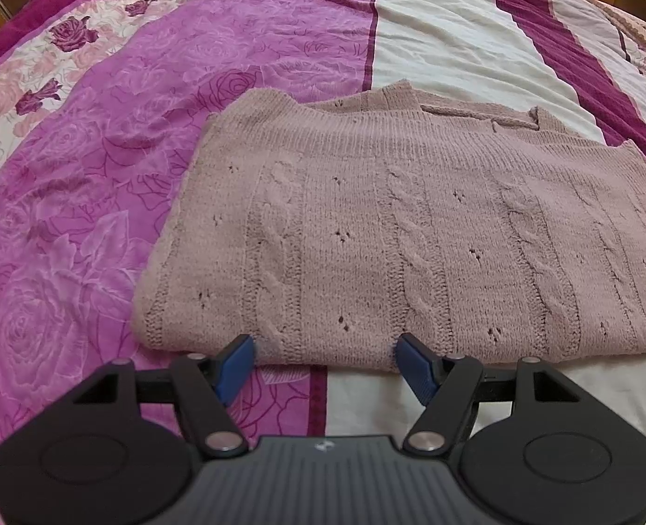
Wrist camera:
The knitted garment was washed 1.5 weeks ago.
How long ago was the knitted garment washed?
It was washed 1.5 weeks ago.
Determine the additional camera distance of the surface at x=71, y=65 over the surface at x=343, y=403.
Approx. 248mm
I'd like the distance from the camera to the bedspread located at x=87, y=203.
Approx. 237mm
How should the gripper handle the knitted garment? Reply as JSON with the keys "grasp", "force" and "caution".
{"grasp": "pinch the folded edge nearest the gripper, taking all the layers together", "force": "gentle", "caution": "avoid snagging the small openwork holes or stretching the knit"}
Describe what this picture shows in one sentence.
A folded beige-pink cable-knit garment lies on a purple, white and floral bedspread, with a black gripper with blue fingertips in front of it.
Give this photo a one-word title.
Knitwear
